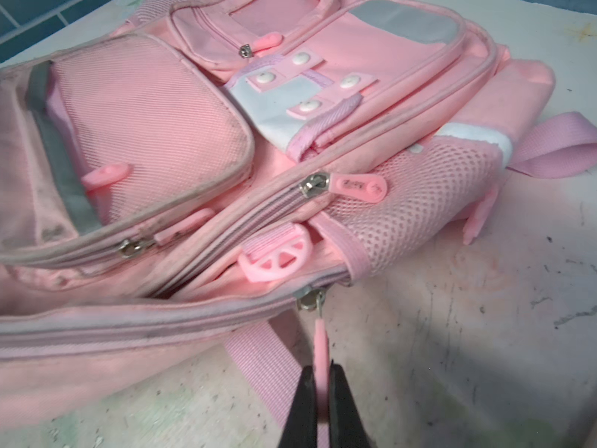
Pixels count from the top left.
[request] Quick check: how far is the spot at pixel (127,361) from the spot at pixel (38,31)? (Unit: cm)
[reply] Just about 66.2 centimeters.
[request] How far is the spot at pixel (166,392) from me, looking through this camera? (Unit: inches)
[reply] 6.2 inches or so.
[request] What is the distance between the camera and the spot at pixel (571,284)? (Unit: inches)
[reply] That's 5.3 inches.
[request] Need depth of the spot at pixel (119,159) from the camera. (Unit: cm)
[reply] Depth: 15.2 centimeters.
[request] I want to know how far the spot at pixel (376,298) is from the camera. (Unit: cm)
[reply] About 15.6 centimeters.
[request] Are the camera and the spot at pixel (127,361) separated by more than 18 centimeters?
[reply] No
